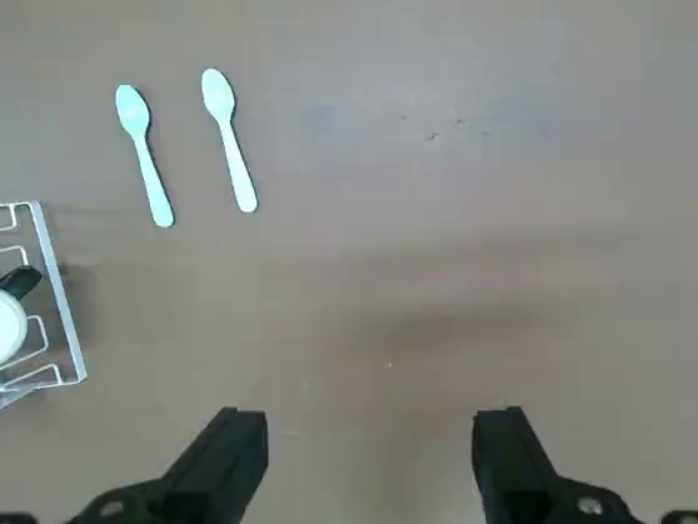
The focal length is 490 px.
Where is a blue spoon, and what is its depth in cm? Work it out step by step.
Position in the image: (228, 139)
Edge pixels: (212, 69), (244, 212)
Span in pixels = √((244 − 212)² + (212 − 69)²) = 147 px
Real span ≈ 15.8 cm
Distance from the camera = focal length × real span ÷ span in pixels = 490 × 15.8 ÷ 147 = 52.7 cm
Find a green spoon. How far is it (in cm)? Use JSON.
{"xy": [144, 154], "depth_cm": 54.4}
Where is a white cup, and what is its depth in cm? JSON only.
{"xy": [10, 327], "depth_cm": 47.4}
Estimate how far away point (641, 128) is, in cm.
52.3
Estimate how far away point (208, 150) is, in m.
0.544
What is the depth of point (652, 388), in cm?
58.6
